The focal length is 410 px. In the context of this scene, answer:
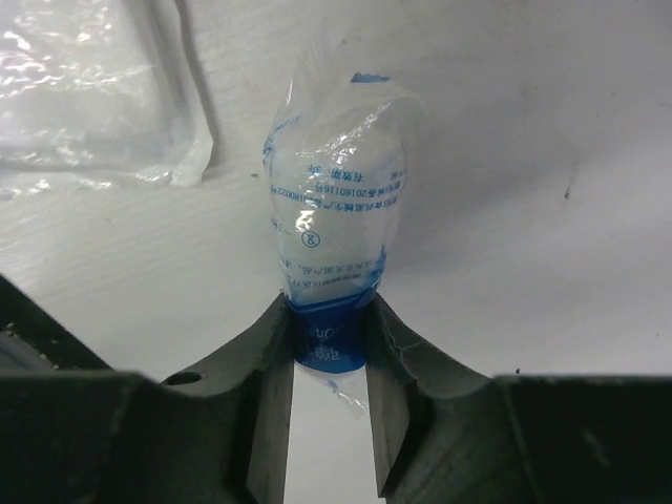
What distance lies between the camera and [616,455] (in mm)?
31

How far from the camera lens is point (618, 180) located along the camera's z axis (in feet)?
0.470

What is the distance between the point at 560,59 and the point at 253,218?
0.106m

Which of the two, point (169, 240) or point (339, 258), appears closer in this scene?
point (339, 258)

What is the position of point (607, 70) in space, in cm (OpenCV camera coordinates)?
(8.0, -5.4, 11.9)

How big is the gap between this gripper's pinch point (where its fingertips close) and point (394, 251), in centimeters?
3.1

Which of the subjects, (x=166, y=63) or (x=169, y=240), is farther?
(x=169, y=240)

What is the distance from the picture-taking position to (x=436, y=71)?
0.382 feet

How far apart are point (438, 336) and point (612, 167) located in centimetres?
9.8

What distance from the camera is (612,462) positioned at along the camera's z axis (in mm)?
30

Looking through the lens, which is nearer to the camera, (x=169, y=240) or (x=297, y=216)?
(x=297, y=216)

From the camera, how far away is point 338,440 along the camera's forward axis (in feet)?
0.820

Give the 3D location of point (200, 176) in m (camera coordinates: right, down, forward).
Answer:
(-0.042, -0.024, 0.126)

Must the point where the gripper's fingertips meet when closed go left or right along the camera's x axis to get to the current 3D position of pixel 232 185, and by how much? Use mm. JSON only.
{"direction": "left", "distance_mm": 32}

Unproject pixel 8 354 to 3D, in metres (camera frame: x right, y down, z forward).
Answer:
(-0.156, 0.048, 0.193)

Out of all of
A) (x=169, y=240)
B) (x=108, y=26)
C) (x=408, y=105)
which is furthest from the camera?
(x=169, y=240)

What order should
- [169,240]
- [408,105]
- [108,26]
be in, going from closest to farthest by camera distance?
[108,26]
[408,105]
[169,240]

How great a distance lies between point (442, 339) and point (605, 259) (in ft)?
0.249

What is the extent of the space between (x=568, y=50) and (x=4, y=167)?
0.549 ft

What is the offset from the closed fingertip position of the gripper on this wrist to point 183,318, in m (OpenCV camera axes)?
(-0.063, 0.011, 0.023)

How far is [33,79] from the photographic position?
96 mm

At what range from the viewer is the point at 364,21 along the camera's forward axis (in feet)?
0.352

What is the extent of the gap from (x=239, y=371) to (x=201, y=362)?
0.012 m

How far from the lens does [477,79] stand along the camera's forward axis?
119 mm

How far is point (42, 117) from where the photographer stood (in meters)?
0.102

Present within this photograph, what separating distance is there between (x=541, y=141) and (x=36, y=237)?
175 millimetres

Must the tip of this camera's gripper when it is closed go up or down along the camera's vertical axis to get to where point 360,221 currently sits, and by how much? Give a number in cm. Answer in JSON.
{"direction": "up", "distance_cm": 2.5}
